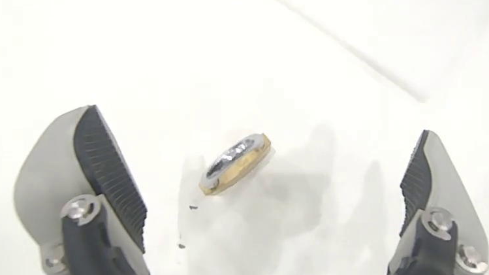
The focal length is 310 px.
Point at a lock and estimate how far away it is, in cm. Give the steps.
Location: (236, 161)
Edges: (200, 188), (268, 139)
Apparent size = √((268 - 200)² + (188 - 139)²) = 84 px
True size ≈ 5.1 cm
Depth = focal length × true size / apparent size = 310 × 5.1 / 84 = 18.8 cm
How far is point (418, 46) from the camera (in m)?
0.224
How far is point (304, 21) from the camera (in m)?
0.224
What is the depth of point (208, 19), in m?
0.222
